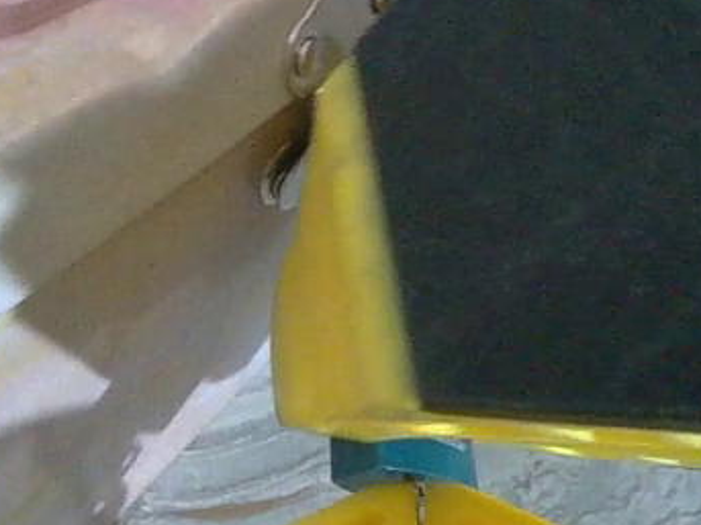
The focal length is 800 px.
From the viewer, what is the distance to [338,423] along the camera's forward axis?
0.273ft

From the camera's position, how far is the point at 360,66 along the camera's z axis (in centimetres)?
7.7

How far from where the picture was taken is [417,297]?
6.8cm

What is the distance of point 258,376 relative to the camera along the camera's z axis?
151 millimetres

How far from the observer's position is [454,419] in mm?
66

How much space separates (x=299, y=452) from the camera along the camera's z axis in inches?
5.64

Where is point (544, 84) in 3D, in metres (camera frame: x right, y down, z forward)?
(0.015, -0.014, 0.061)

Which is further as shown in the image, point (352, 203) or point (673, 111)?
point (352, 203)

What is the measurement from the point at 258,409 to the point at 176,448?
0.016 m

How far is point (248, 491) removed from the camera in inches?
5.45

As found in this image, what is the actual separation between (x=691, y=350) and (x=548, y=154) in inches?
0.72

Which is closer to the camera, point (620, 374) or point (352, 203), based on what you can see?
point (620, 374)

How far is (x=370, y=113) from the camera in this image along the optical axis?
7.5 centimetres

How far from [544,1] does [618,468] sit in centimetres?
10.9

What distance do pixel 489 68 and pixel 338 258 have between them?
0.94 inches

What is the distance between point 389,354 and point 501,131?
2.1 centimetres

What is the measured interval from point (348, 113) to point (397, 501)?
40mm

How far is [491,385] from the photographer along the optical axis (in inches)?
2.45

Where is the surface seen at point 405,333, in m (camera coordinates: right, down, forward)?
(0.005, 0.006, 0.069)

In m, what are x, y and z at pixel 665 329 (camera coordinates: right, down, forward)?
(0.021, 0.005, 0.053)
